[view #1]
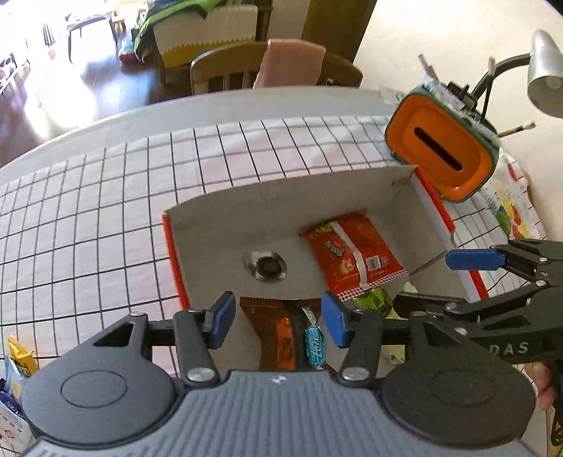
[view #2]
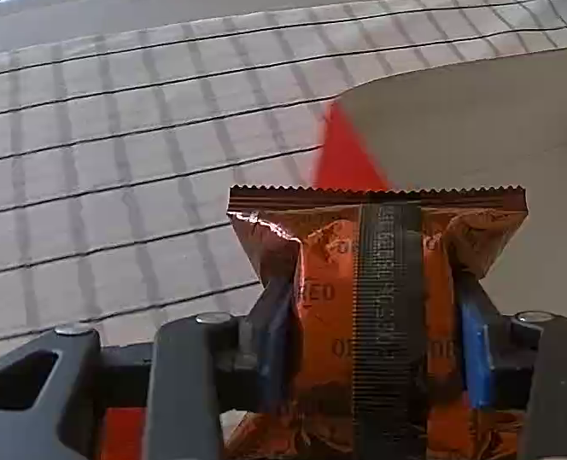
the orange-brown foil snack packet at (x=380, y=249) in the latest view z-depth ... 13.1 centimetres
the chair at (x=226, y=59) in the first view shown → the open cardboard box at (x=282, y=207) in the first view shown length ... 49.1 centimetres
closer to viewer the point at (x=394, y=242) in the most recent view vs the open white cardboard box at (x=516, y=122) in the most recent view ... the point at (x=394, y=242) in the most recent view
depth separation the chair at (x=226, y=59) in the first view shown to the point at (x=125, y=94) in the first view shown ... 106.9 centimetres
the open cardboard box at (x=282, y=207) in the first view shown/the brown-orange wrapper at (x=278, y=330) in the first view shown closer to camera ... the brown-orange wrapper
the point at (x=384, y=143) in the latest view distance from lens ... 38.9 centimetres
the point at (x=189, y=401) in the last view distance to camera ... 8.1 centimetres
